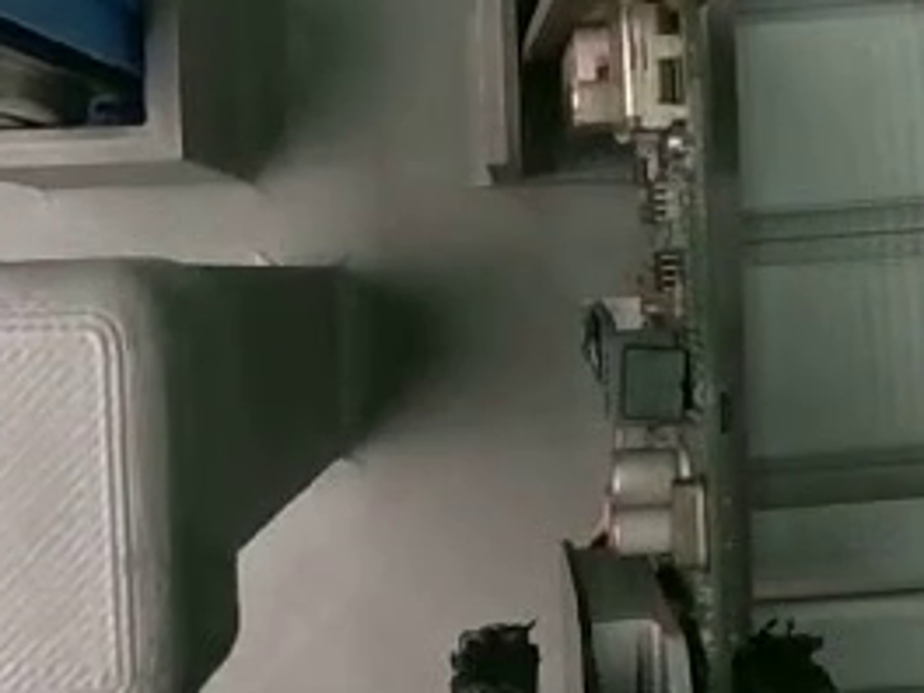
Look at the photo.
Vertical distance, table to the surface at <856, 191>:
0.000m.
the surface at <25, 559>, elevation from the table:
0.143m.
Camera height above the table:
0.223m.
